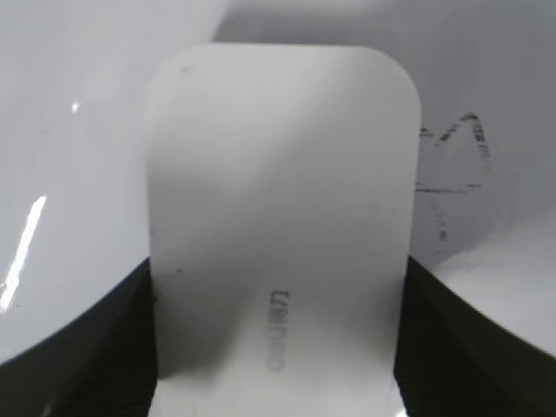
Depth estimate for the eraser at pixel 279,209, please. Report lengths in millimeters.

95 mm

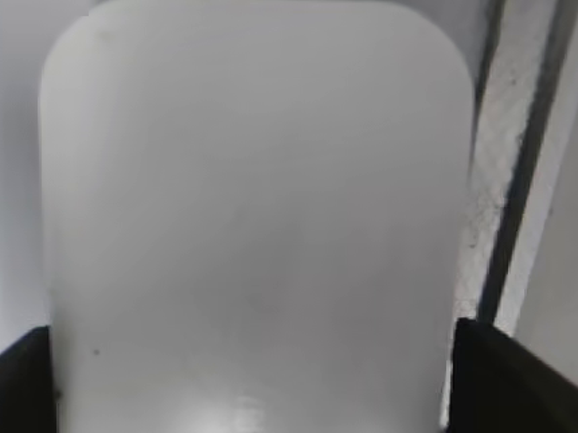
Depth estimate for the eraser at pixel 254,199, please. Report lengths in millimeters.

97 mm

